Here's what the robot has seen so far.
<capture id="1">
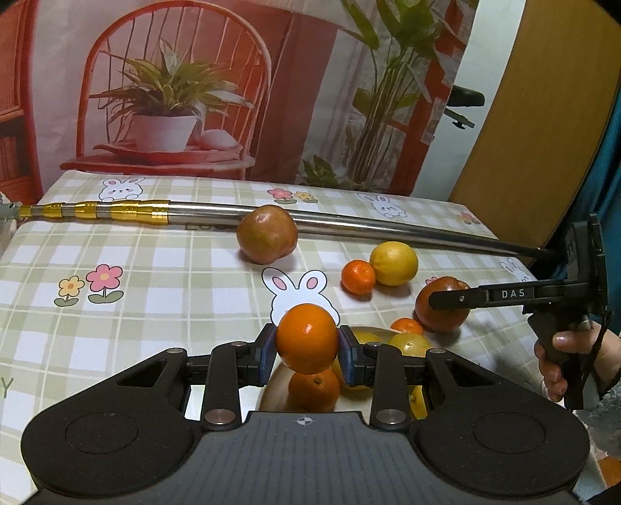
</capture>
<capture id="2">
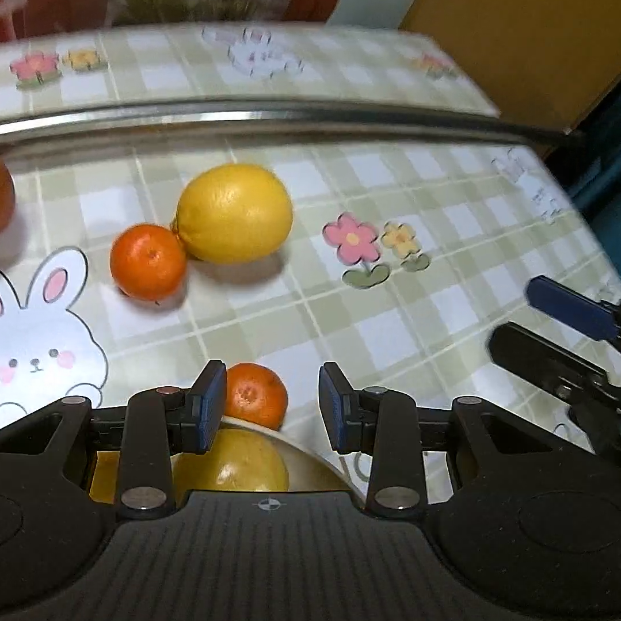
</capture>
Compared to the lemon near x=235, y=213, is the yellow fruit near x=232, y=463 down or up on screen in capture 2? Down.
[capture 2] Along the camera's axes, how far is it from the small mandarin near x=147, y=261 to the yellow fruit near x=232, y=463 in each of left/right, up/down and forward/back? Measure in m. Right 0.044 metres, down 0.075 metres, back 0.051 metres.
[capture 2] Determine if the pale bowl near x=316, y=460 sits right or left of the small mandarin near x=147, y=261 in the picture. Right.
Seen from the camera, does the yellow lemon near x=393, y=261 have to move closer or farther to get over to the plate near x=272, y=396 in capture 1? Closer.
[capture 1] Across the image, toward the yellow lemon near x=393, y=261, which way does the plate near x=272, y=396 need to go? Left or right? Right.
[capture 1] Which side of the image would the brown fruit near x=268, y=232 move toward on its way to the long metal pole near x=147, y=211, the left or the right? Left.
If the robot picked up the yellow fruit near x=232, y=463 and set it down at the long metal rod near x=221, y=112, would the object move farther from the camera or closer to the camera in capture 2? Farther.
